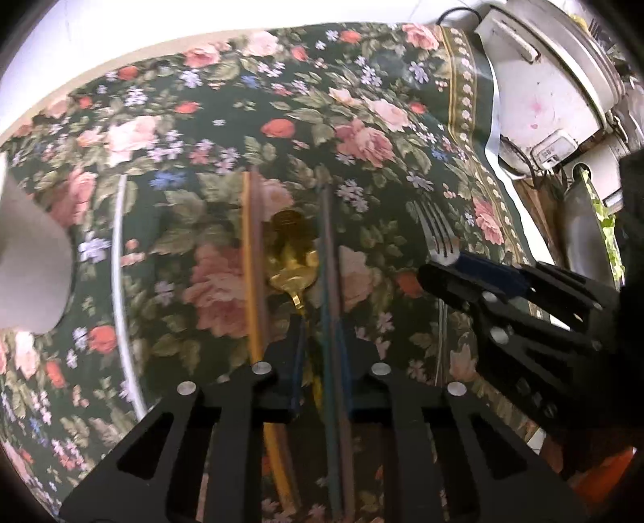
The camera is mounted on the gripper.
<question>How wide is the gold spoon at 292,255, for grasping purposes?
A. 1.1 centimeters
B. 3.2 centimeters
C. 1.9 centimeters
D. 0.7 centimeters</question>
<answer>B. 3.2 centimeters</answer>
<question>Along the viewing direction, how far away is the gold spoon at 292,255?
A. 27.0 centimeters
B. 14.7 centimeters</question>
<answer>B. 14.7 centimeters</answer>
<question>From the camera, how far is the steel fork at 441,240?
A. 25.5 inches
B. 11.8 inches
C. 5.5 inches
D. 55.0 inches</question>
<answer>C. 5.5 inches</answer>
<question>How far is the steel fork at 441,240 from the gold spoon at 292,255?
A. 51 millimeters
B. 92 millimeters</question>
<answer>B. 92 millimeters</answer>
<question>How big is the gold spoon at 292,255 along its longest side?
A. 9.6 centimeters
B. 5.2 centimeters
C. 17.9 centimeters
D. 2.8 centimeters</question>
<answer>B. 5.2 centimeters</answer>
